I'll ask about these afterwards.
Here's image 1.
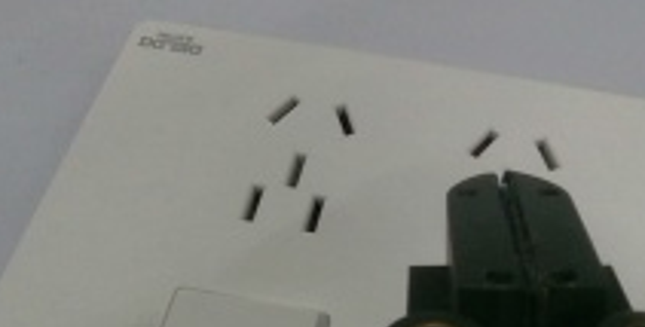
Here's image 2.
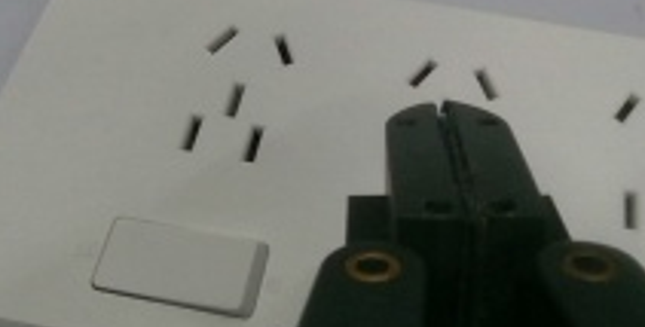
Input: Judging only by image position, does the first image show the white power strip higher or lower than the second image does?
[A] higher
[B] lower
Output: [B] lower
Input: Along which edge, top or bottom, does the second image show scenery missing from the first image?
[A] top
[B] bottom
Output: [B] bottom
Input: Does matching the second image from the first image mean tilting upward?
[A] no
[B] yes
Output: [A] no
